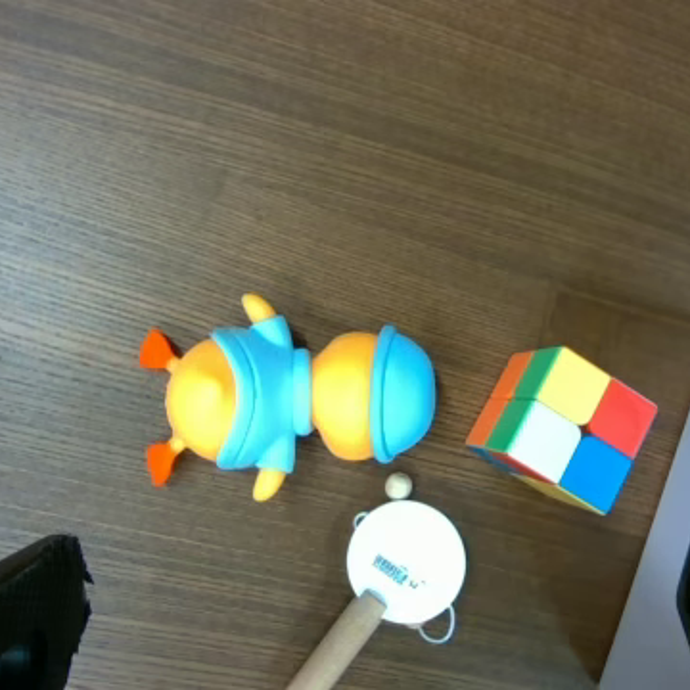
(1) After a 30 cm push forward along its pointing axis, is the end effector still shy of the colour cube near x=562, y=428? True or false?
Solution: False
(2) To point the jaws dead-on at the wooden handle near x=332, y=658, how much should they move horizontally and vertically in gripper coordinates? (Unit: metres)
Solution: Left 0.021 m, then down 0.154 m
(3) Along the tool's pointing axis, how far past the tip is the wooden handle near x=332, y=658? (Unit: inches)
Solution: 4.0 in
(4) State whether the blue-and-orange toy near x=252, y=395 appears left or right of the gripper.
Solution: Left
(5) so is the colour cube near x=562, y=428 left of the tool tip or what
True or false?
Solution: False
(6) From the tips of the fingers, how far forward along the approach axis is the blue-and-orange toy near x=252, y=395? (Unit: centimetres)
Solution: 12.1 cm
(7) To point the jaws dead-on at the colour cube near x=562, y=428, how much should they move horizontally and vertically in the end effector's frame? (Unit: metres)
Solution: Right 0.069 m, then down 0.064 m
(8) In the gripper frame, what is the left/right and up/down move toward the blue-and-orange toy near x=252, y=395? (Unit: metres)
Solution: Left 0.047 m, then down 0.041 m
